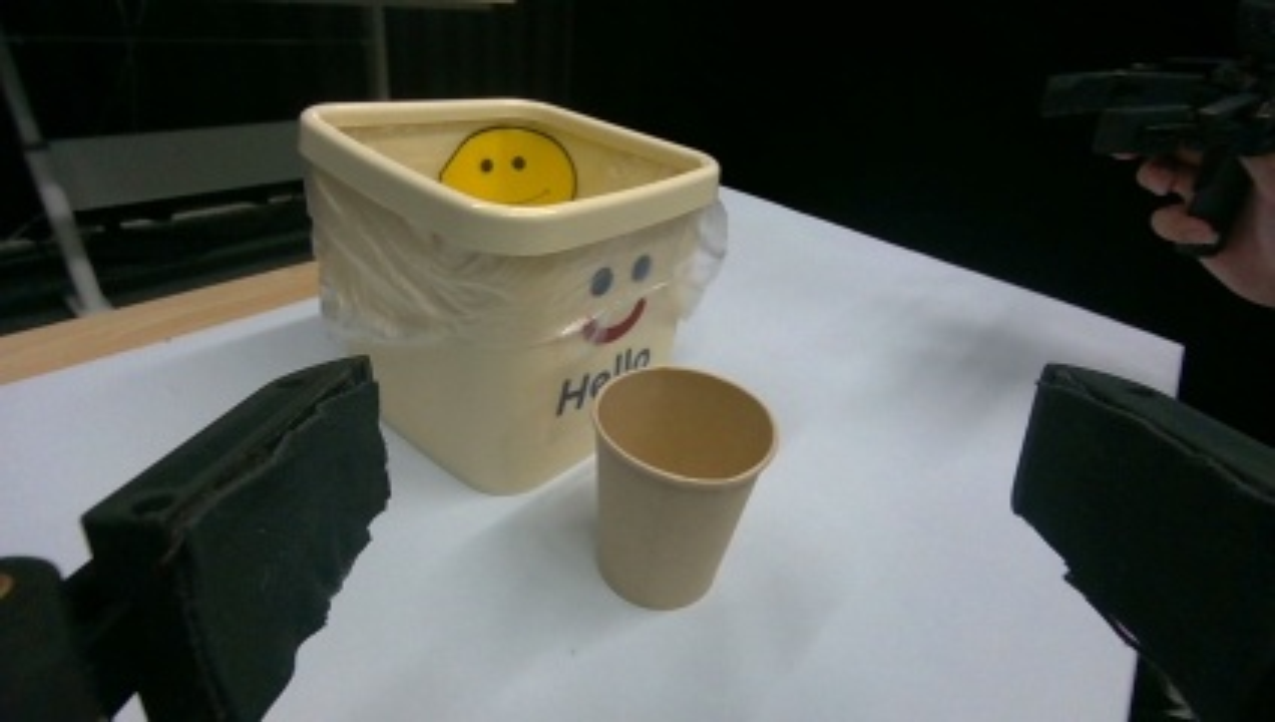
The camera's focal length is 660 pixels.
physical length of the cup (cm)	9.9
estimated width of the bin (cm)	19.3
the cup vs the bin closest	bin
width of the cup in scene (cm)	5.8
